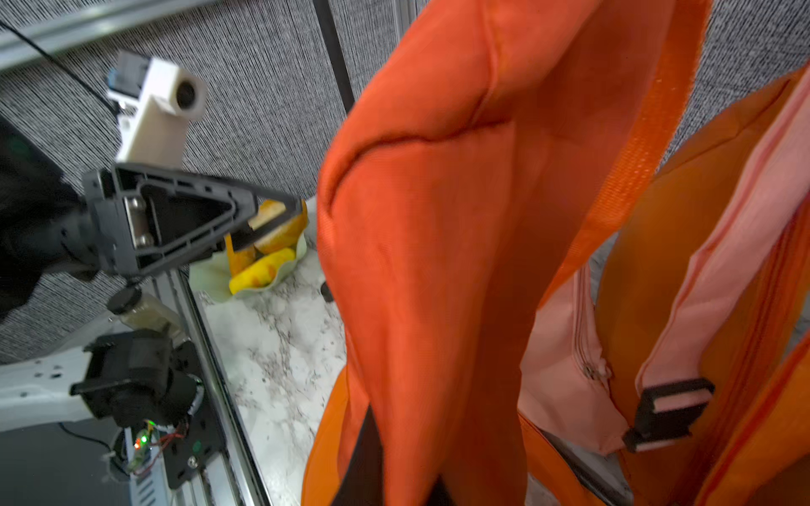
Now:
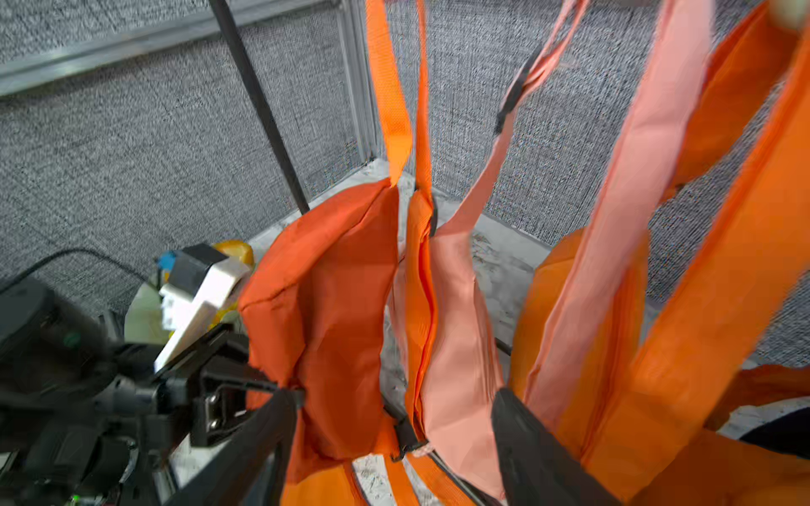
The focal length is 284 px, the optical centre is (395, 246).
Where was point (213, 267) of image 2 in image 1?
moved
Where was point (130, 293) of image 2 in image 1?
hidden
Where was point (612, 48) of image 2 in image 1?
out of view
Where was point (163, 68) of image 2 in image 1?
[225, 21]
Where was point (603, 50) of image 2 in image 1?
out of view
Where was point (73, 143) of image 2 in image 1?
hidden
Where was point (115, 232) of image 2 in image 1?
hidden
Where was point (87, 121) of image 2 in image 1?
hidden
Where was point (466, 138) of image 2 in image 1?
hidden
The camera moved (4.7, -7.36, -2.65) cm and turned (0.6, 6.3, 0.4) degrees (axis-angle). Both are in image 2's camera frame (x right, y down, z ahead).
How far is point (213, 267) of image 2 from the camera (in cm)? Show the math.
In image 1: it moved, so can't triangulate
Estimated depth ≈ 22.1 cm
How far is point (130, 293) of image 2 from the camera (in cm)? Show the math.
In image 1: hidden, so can't triangulate
Estimated depth ≈ 61.6 cm
